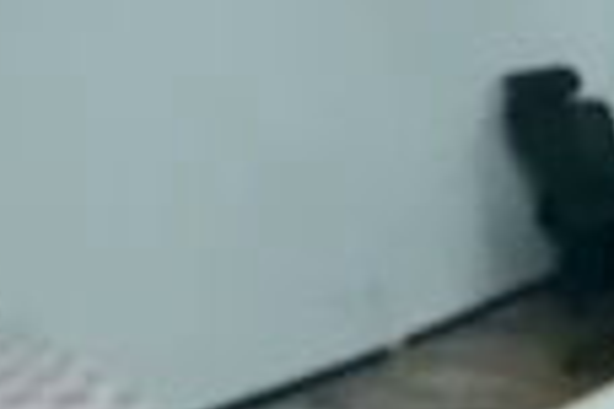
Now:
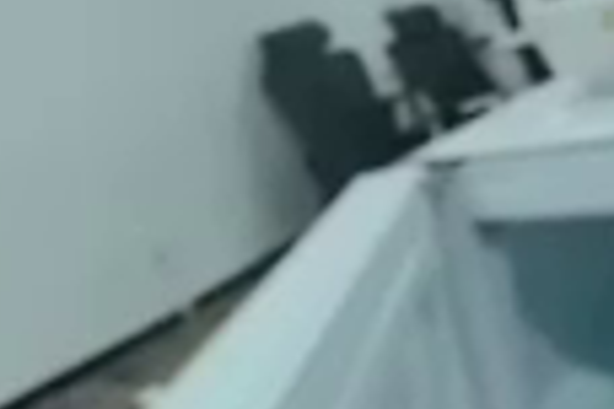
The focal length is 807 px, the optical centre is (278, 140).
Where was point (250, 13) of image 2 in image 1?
[499, 52]
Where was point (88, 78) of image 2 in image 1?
[329, 100]
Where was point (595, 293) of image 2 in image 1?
out of view
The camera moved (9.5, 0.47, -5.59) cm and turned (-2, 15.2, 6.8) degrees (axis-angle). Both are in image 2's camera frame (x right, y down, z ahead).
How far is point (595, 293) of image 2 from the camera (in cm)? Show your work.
In image 1: out of view, so can't triangulate
Depth by eye ≈ 52.0 cm
